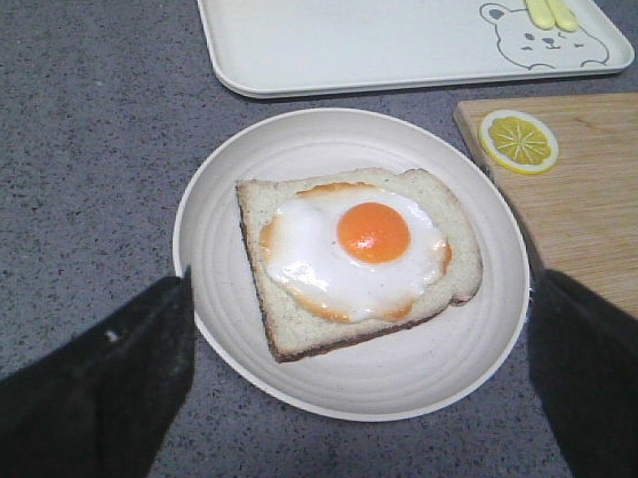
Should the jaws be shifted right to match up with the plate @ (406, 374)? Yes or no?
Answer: Yes
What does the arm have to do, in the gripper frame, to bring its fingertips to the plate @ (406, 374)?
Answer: 2.7 cm to the right, 12.6 cm down, 14.3 cm forward
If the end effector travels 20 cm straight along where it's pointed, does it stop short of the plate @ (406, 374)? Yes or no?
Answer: No
